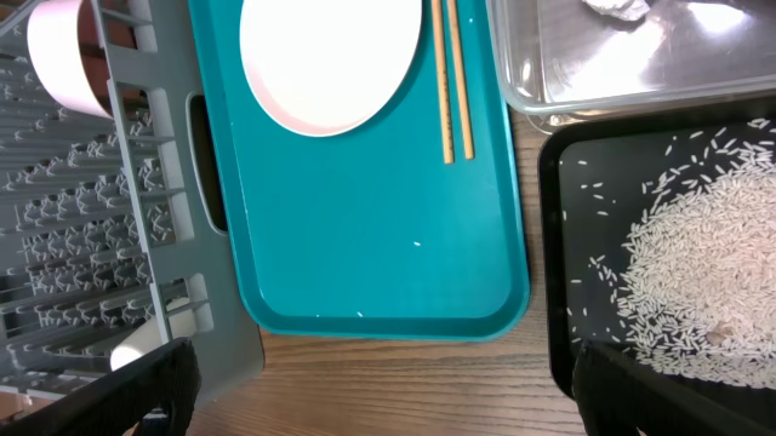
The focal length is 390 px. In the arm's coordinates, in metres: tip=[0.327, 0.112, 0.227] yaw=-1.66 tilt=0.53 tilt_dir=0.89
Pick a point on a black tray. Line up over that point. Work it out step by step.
Black tray: at (621, 144)
Where the gripper would land: (515, 226)
Error right in the picture ≈ 0.065 m
Error up in the picture ≈ 0.059 m
Picture right, in the arm's axes = (cos(yaw), sin(yaw)) = (cos(-1.66), sin(-1.66)) = (-0.089, -0.996)
Picture up, in the arm's axes = (-sin(yaw), cos(yaw)) = (0.996, -0.089)
Move = error right · picture right + error up · picture up = 0.065 · (-0.089, -0.996) + 0.059 · (0.996, -0.089) = (0.053, -0.070) m
Target = tip + move = (0.327, 0.112) + (0.053, -0.070) = (0.380, 0.042) m
Length of the move = √(0.053² + (-0.070)²) = 0.088 m
Lined up already (within 0.02 m)? 0.088 ≥ 0.02, so no
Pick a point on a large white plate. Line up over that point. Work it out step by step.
Large white plate: at (327, 49)
Where the gripper would land: (515, 226)
Error right in the picture ≈ -0.171 m
Error up in the picture ≈ 0.147 m
Picture right, in the arm's axes = (cos(yaw), sin(yaw)) = (cos(-1.66), sin(-1.66)) = (-0.089, -0.996)
Picture up, in the arm's axes = (-sin(yaw), cos(yaw)) = (0.996, -0.089)
Move = error right · picture right + error up · picture up = -0.171 · (-0.089, -0.996) + 0.147 · (0.996, -0.089) = (0.162, 0.157) m
Target = tip + move = (0.327, 0.112) + (0.162, 0.157) = (0.489, 0.269) m
Length of the move = √(0.162² + 0.157²) = 0.226 m
Lined up already (within 0.02 m)? 0.226 ≥ 0.02, so no
